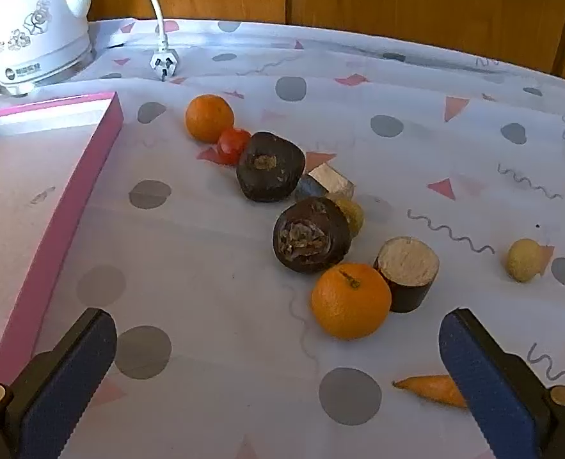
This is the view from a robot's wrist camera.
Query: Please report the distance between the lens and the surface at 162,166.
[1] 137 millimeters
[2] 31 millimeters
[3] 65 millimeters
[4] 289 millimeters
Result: 4
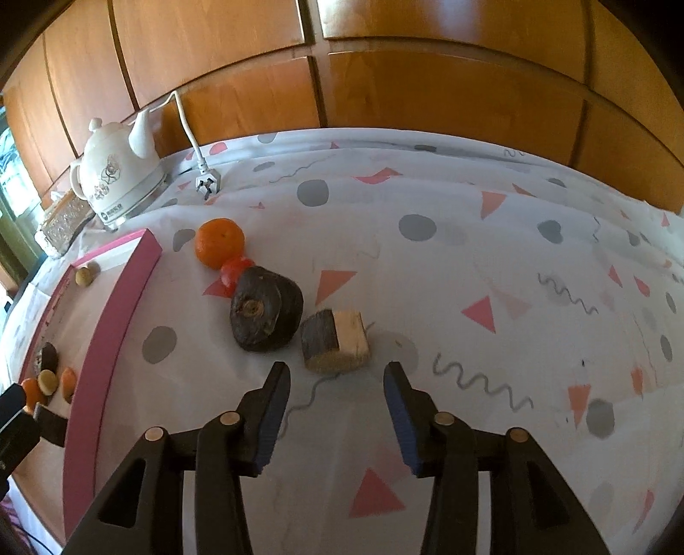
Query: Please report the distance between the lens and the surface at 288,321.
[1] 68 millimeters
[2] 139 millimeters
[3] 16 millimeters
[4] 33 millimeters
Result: 2
